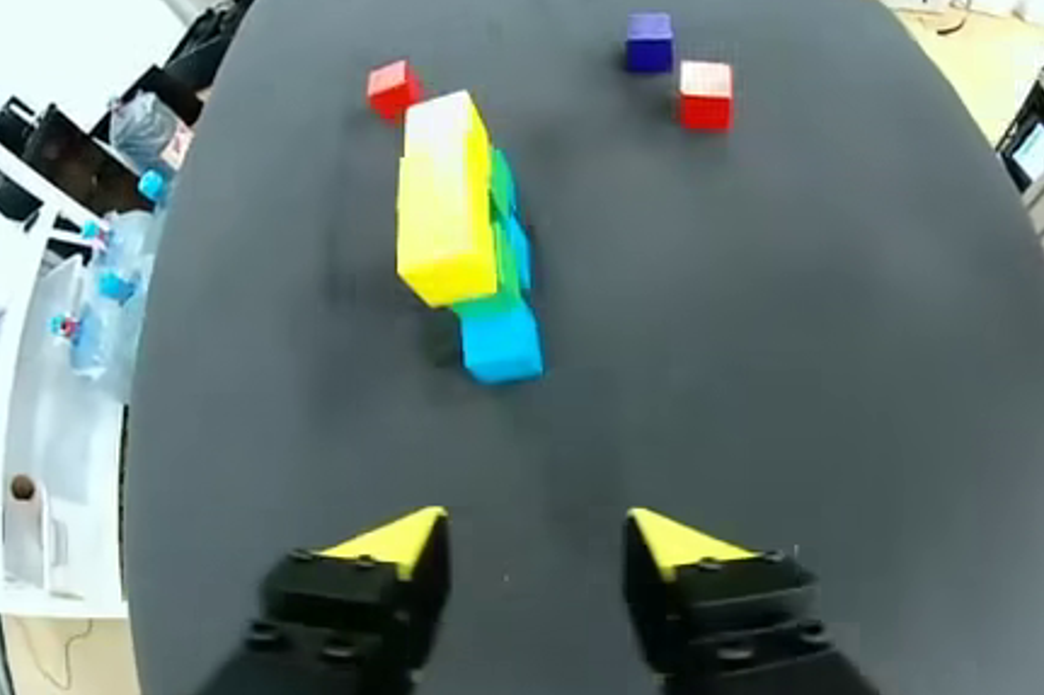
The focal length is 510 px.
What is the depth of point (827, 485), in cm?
20.2
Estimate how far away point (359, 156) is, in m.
0.35
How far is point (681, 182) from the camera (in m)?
0.28
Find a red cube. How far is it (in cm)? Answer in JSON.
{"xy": [701, 81], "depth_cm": 26.3}
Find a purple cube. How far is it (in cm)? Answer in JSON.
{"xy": [647, 52], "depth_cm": 29.6}
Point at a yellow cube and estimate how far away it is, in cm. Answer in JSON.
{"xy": [444, 209], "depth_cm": 19.2}
